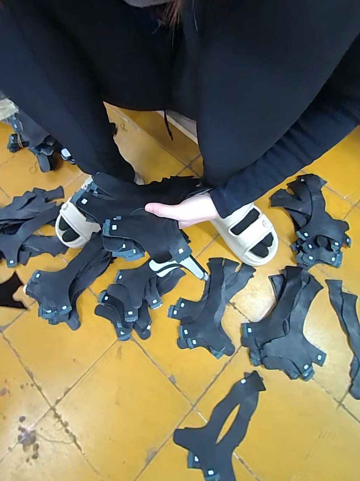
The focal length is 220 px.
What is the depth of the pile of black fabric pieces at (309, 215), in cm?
53.7
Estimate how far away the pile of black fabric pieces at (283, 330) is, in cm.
47.1
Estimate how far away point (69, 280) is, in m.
0.496
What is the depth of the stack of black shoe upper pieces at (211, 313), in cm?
48.9
